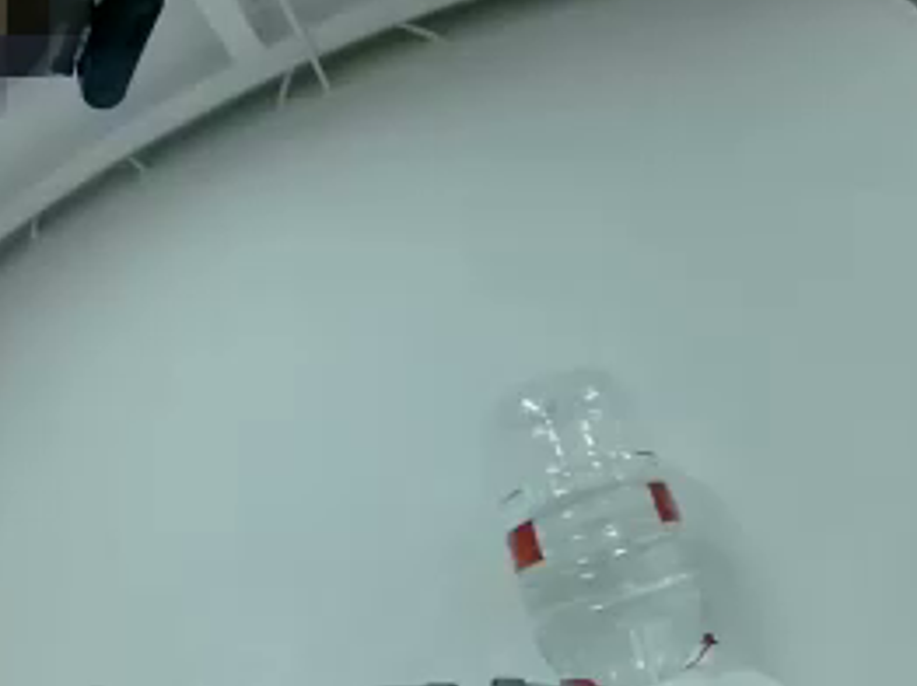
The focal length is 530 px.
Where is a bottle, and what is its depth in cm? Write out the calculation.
Position in the image: (596, 547)
Edge pixels: (513, 557), (678, 510)
Span in the image = sqrt((678 - 513)**2 + (557 - 510)**2) = 172 px
True span ~ 23.0 cm
Distance = focal length * true span / span in the image = 530 * 23.0 / 172 = 70.9 cm
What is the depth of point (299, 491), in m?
1.07
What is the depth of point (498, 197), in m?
1.21
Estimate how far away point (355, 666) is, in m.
0.93
